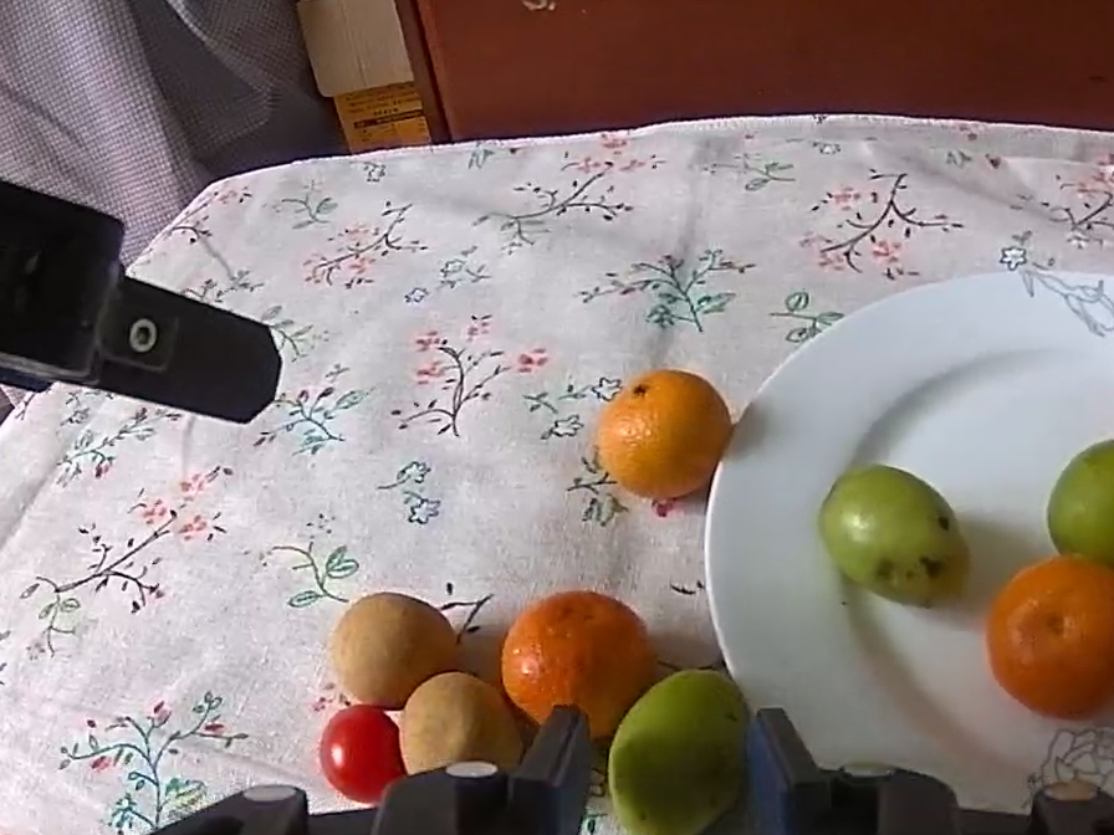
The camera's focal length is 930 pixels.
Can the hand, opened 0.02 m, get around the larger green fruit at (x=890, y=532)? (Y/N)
N

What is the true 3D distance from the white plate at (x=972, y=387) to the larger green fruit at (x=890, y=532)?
Around 0.08 m, point to point.

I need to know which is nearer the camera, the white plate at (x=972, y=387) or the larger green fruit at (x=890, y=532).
The larger green fruit is closer.

